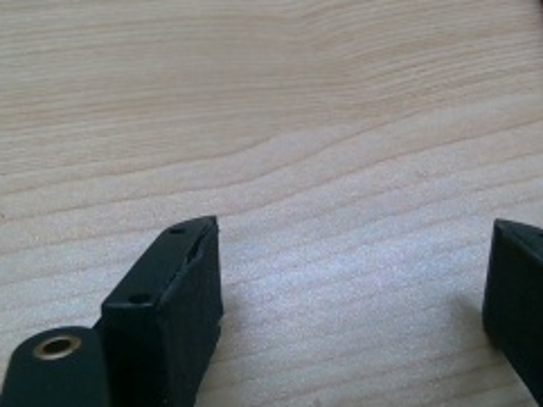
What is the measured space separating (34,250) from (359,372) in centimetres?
8.3

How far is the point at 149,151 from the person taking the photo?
0.14 m

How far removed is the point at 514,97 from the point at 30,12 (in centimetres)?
15.8

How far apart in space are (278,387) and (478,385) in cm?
4.2

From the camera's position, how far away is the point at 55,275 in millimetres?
119

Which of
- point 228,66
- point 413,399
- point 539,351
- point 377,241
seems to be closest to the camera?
point 539,351

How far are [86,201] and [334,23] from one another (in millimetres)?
95

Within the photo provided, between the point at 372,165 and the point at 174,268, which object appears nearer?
the point at 174,268

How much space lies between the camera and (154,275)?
74mm

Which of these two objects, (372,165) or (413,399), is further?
(372,165)

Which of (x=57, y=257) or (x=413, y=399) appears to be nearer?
(x=413, y=399)

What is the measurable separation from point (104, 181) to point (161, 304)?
0.07 meters

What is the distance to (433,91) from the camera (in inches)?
5.64

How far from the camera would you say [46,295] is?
116 mm

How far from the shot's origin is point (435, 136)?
13.4 cm

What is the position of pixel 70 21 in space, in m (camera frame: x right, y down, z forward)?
(-0.065, -0.059, 0.168)

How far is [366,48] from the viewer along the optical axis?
154mm

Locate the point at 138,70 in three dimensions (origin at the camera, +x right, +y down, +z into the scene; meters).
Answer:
(-0.040, -0.040, 0.154)

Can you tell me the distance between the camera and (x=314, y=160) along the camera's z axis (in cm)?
13.2

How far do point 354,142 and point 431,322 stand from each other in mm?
53

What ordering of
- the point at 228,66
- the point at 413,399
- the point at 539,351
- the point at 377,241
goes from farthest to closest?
the point at 228,66
the point at 377,241
the point at 413,399
the point at 539,351

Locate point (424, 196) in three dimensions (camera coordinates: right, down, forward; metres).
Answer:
(0.040, -0.002, 0.124)

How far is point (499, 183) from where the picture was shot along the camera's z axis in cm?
12.5
